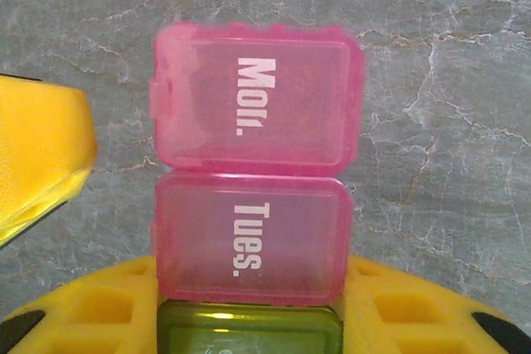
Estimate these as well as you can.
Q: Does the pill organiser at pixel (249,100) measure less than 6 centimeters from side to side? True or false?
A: True
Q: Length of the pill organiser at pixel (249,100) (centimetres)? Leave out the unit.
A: 4.0
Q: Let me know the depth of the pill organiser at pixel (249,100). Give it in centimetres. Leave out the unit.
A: 6.8
